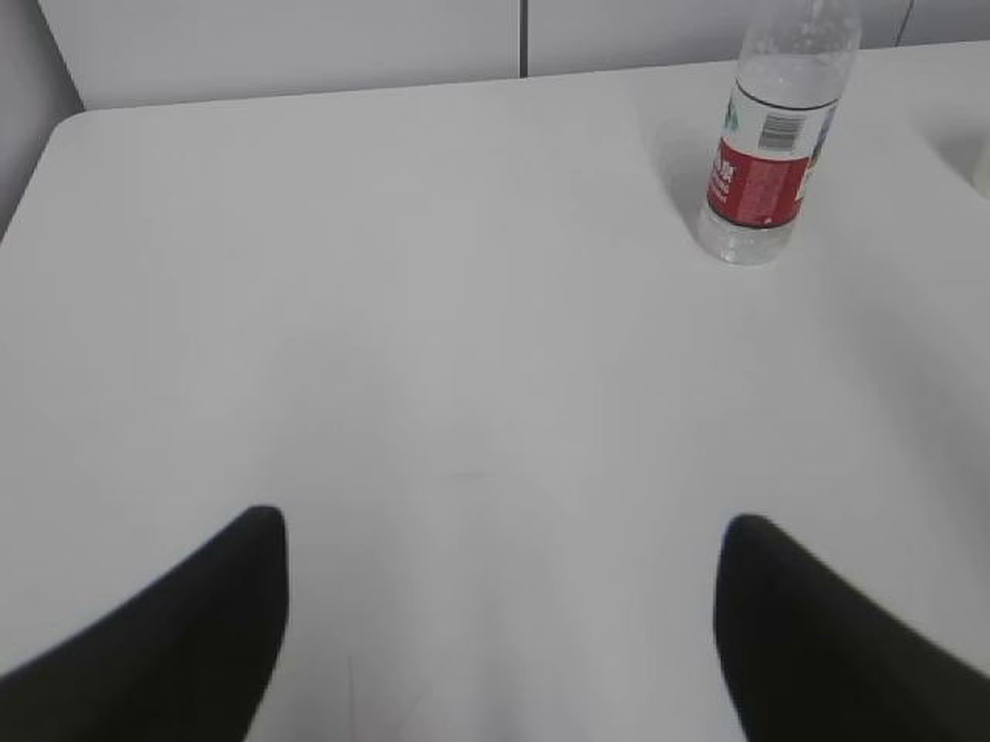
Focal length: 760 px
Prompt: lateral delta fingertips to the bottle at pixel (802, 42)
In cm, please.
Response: right: 15.9

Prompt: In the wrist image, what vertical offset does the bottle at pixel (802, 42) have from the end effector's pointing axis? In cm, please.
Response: up: 8.0

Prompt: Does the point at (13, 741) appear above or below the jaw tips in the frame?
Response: below

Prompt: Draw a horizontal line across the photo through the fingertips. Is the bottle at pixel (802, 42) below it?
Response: no

